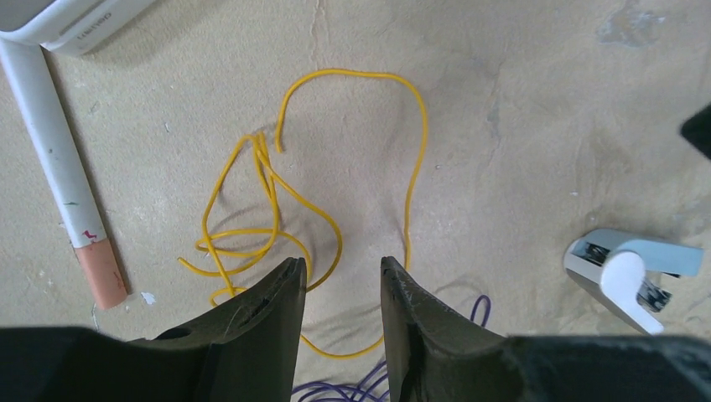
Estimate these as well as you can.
If you stretched a string from point x=50, y=26 straight to point x=43, y=188, how long would it be?
~3 in
Give me the depth of point x=438, y=277.
~8 in
Which is the more distant of point x=50, y=26 and point x=663, y=174?
point x=663, y=174
Estimate the distance that separates point x=313, y=179 and point x=438, y=277.
~3 in
